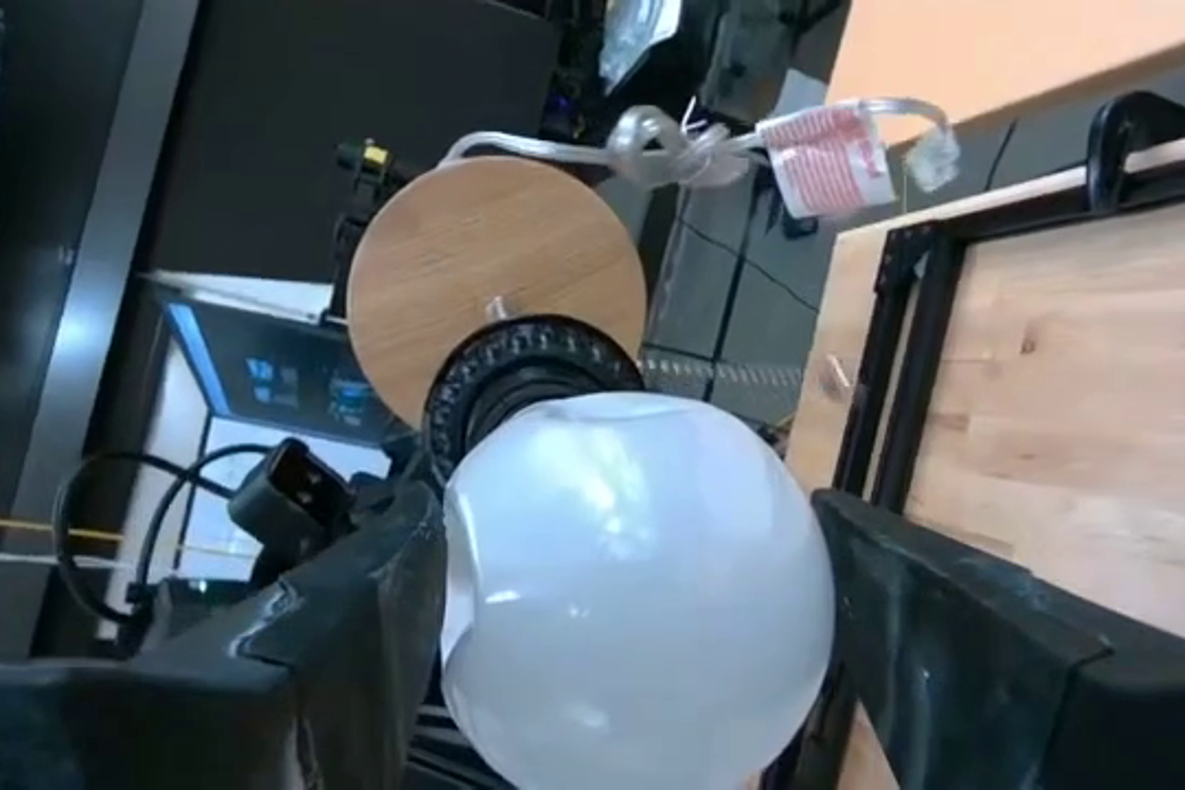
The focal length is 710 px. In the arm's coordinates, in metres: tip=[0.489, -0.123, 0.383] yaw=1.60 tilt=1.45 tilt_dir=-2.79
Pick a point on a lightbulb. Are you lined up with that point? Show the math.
Lightbulb: at (619, 582)
Going straight down, the gripper lands: right of the image
Offset right in the image ≈ 0.003 m
Offset up in the image ≈ -0.014 m
Image right, in the arm's axes = (cos(yaw), sin(yaw)) = (cos(1.60), sin(1.60)) = (-0.029, 1.000)
Image up, in the arm's axes = (-sin(yaw), cos(yaw)) = (-1.000, -0.029)
Move = offset right × image right + offset up × image up = 0.003 × (-0.029, 1.000) + (-0.014) × (-1.000, -0.029) = (0.014, 0.003) m
New position = tip + move = (0.489, -0.123) + (0.014, 0.003) = (0.503, -0.120) m
Length of the move = √(0.014² + 0.003²) = 0.014 m
Lined up (within 0.02 m)? 0.014 < 0.02, so yes
